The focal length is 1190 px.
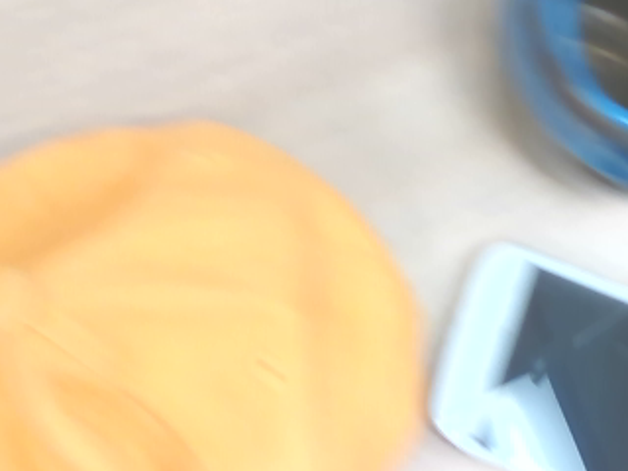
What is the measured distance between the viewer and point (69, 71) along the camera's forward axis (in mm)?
392

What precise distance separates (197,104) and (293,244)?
3.12 inches

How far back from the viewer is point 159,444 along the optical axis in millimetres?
302

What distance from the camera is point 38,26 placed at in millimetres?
394

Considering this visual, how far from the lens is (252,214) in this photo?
33.1 cm

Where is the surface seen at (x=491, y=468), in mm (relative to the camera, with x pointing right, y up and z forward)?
(56, -74, 373)

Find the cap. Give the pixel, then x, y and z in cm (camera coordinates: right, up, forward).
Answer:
(73, 450), at (-5.9, -5.3, 29.4)

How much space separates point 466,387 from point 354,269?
57mm

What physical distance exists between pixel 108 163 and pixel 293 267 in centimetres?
6.9

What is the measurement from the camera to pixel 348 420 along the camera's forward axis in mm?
333

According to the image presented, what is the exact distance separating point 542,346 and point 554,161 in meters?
0.06

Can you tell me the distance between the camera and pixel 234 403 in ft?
1.01

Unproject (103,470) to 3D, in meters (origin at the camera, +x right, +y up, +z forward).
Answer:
(-0.052, -0.058, 0.294)

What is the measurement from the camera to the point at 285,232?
1.097ft

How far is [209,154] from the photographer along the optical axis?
1.147ft
